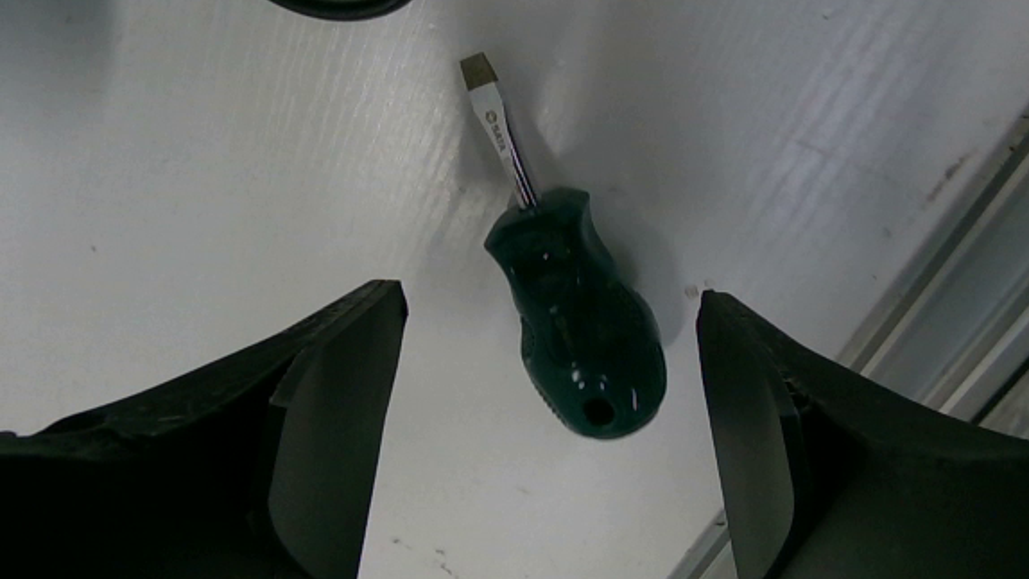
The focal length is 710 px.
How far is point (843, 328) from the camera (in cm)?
18.8
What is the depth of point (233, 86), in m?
0.17
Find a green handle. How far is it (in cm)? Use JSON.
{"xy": [592, 343], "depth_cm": 16.0}
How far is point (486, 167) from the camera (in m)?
0.18
